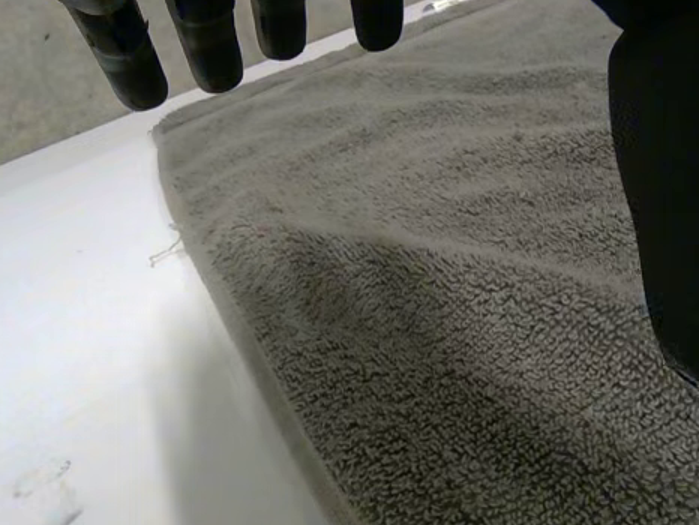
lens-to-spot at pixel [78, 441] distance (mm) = 200
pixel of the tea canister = Not visible.
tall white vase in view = NO.
